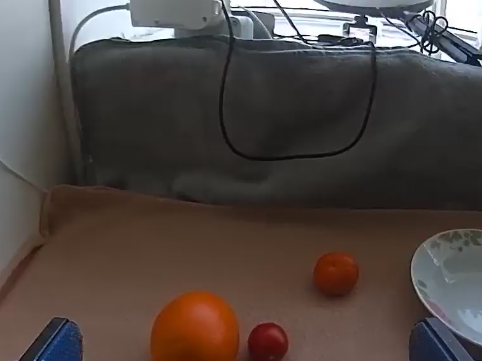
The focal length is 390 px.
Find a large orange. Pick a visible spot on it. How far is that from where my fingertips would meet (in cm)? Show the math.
Where the fingertips would meet: pixel (245, 308), depth: about 13.1 cm
Large orange: pixel (194, 338), depth: about 24.4 cm
Forward = object depth - fingertip depth = 24.4 - 13.1 = 11.3 cm
Right of the fingertips: about -3.4 cm
Down from the fingertips: about 5.1 cm
Distance = sqrt(forward^2 + right^2 + down^2) = sqrt(11.3^2 + (-3.4)^2 + 5.1^2) = 12.9 cm
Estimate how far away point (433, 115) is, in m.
0.373
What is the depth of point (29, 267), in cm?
36.8
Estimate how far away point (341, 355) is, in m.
0.289
